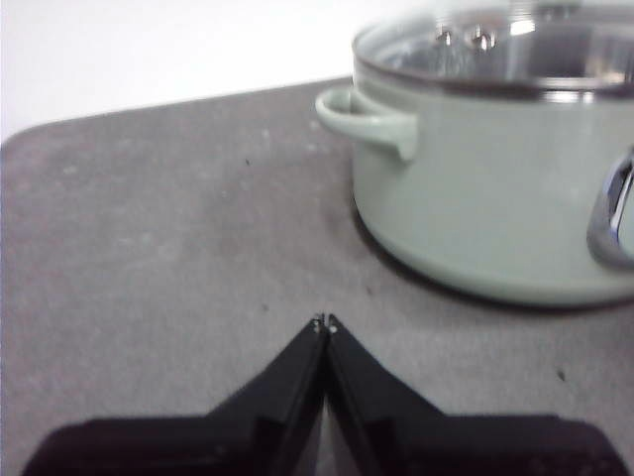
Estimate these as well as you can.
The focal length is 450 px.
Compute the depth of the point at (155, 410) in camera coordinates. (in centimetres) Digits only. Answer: 24.9
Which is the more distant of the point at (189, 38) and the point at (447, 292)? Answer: point at (189, 38)
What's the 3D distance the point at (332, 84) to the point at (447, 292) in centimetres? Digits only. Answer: 53.2
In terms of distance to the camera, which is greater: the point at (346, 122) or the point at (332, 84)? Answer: point at (332, 84)
